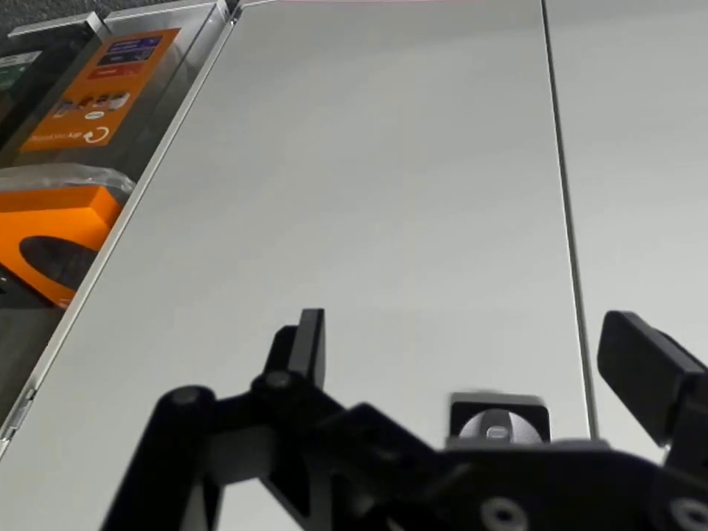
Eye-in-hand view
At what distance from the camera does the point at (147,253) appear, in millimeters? Roughly 709 mm
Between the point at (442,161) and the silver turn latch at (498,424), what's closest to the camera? The silver turn latch at (498,424)
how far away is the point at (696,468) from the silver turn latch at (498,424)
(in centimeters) Roughly 38.4 cm
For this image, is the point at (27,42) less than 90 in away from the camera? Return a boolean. True
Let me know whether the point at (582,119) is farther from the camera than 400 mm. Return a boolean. True
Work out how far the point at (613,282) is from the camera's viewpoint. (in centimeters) Roughly 50.5 cm
